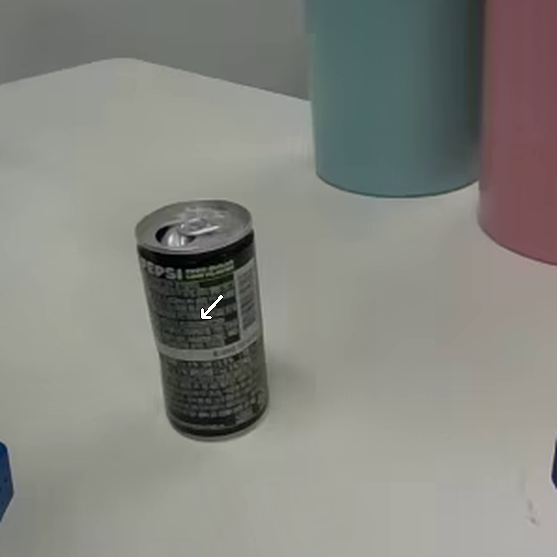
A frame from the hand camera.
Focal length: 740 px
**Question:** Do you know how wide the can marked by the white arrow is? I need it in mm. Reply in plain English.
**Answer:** Maybe 49 millimeters.

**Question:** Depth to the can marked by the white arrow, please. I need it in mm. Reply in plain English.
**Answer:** I'd estimate 318 millimeters.

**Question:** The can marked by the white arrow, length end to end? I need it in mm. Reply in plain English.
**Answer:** Around 113 millimeters, longest side.

